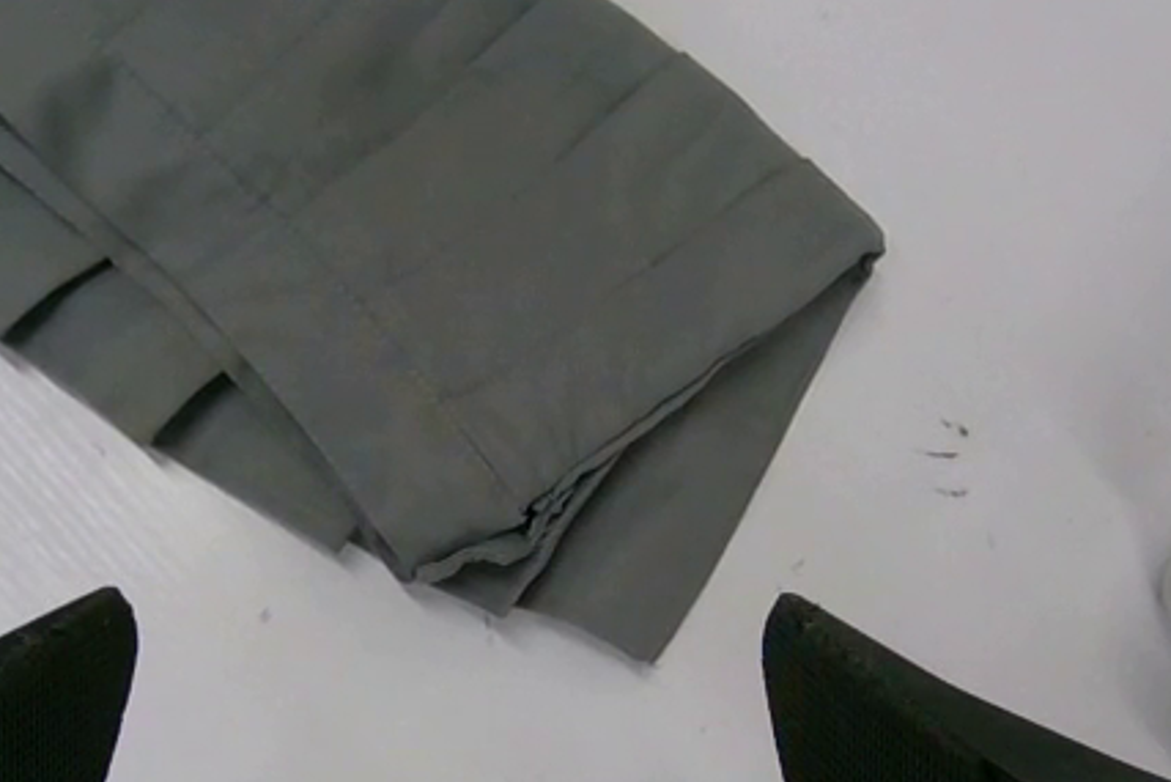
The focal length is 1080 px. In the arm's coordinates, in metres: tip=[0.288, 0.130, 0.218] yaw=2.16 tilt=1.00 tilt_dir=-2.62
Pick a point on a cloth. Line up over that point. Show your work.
Cloth: pixel (239, 122)
Going straight down, the gripper lands at: (407, 615)
Offset right in the image: about -0.057 m
Offset up in the image: about 0.156 m
Image right, in the arm's axes = (cos(yaw), sin(yaw)) = (cos(2.16), sin(2.16)) = (-0.556, 0.831)
Image up, in the arm's axes = (-sin(yaw), cos(yaw)) = (-0.831, -0.556)
Move = offset right * image right + offset up * image up = -0.057 * (-0.556, 0.831) + 0.156 * (-0.831, -0.556) = (-0.098, -0.134) m
New position = tip + move = (0.288, 0.130) + (-0.098, -0.134) = (0.190, -0.004) m
Distance to move = sqrt((-0.098)^2 + (-0.134)^2) = 0.166 m
Lined up already (within 0.02 m)? 0.166 >= 0.02, so no
